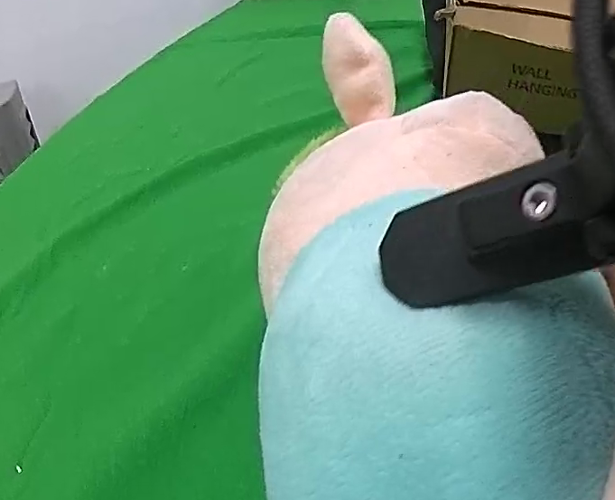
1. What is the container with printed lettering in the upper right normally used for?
Storing or packaging goods
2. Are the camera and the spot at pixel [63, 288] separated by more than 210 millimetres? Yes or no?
Yes
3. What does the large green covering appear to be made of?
Fabric
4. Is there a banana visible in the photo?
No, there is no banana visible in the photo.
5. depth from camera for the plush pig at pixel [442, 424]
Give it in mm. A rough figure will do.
74 millimetres
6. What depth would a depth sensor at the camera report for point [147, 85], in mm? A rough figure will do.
501 millimetres
